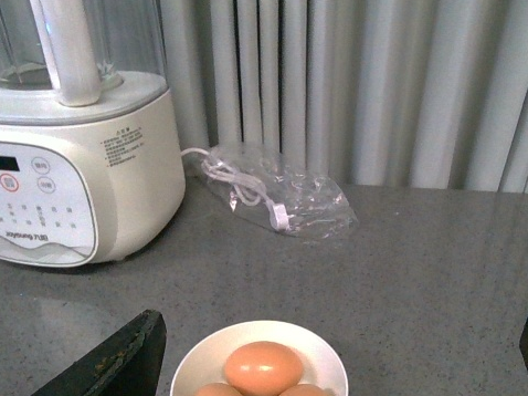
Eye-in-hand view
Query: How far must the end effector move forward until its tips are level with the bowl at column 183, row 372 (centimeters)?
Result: 13.6 centimeters
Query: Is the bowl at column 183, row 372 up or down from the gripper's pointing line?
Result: down
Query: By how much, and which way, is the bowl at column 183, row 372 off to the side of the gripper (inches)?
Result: left: 3.5 inches
